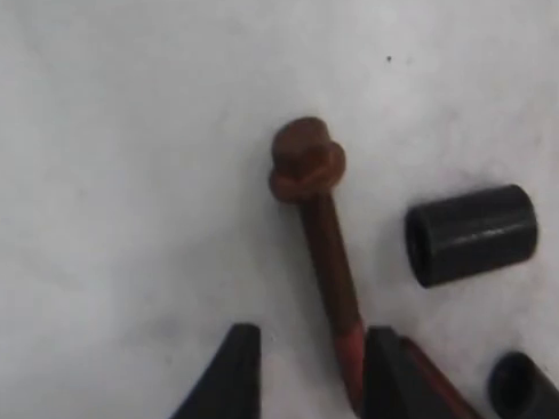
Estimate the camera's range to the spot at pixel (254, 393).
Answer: 10.3 centimetres or so.
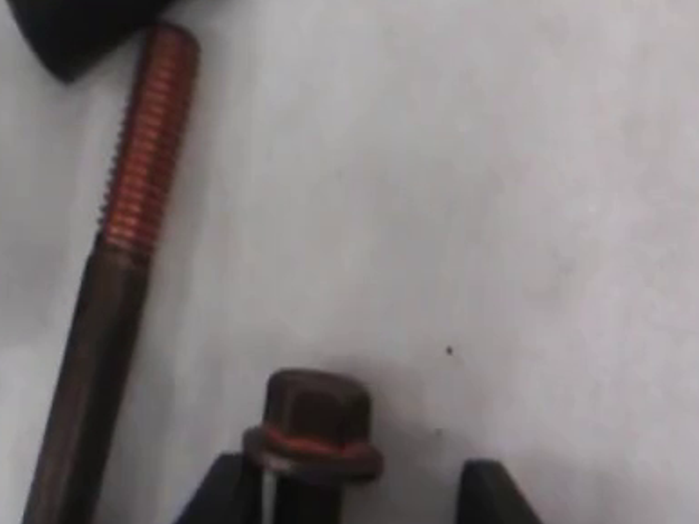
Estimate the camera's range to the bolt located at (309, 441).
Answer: 11.0 centimetres or so.
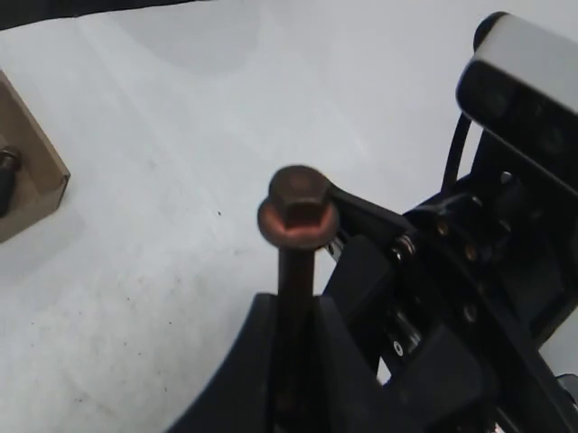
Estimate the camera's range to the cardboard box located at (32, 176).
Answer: 36.0 centimetres or so.
